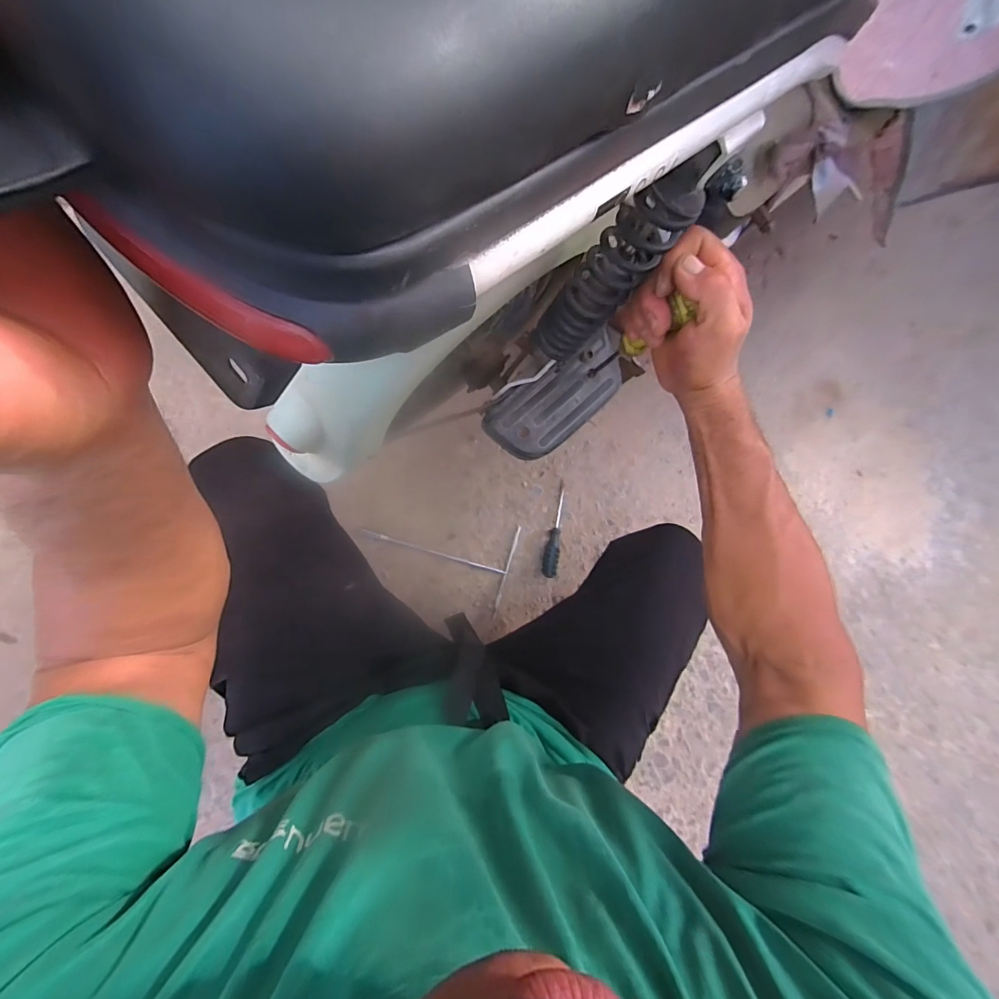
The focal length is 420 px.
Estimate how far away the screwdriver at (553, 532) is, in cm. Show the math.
Edges: (562, 482), (547, 578)
Physical span across the view ~ 18.8 cm
Apparent span = sqrt((562 - 547)**2 + (578 - 482)**2) = 97 px
Depth = focal length * physical span / apparent span = 420 * 18.8 / 97 = 81.4 cm
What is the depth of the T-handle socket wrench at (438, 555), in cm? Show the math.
Edges: (360, 529), (496, 613)
Physical span across the view ~ 30.4 cm
Apparent span = sqrt((496 - 360)**2 + (613 - 529)**2) = 160 px
Depth = focal length * physical span / apparent span = 420 * 30.4 / 160 = 79.8 cm
